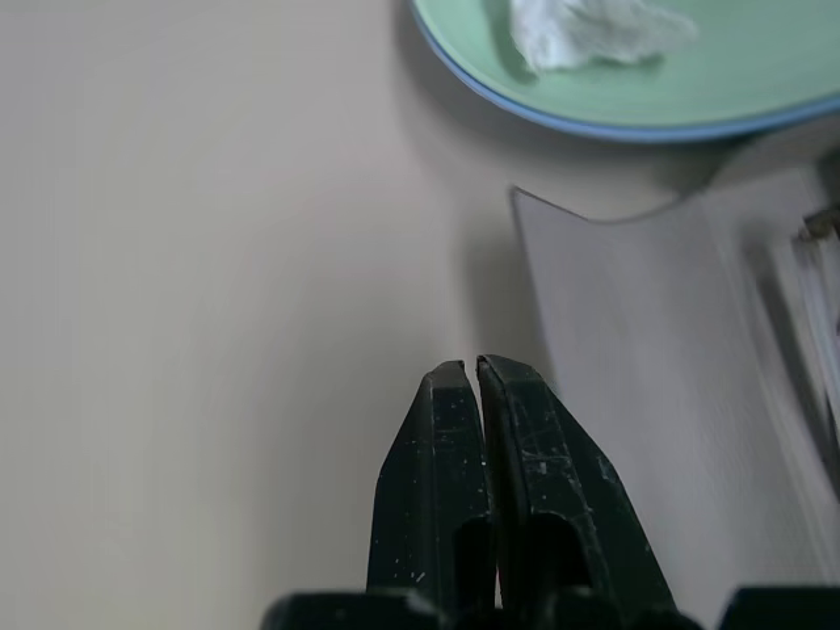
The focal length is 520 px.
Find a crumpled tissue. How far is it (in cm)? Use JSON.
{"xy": [599, 28], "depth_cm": 16.2}
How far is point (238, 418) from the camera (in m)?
0.177
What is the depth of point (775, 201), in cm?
14.4
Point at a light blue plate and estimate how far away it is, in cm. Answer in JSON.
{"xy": [617, 129], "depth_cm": 13.9}
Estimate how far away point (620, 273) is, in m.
0.150
